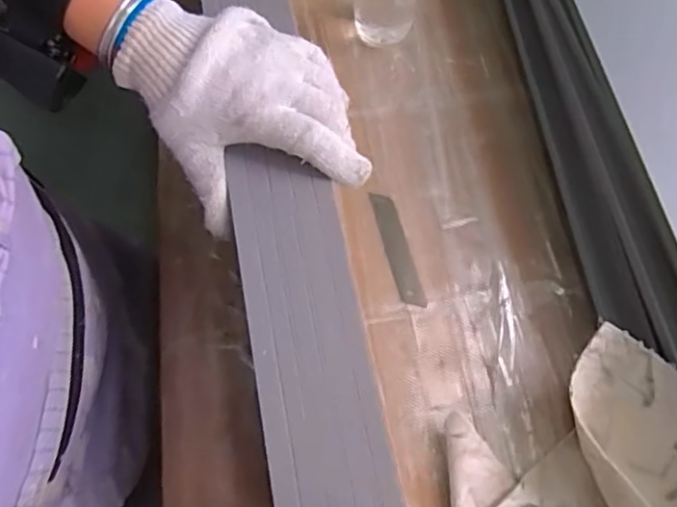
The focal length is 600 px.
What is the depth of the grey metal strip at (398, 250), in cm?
47.3
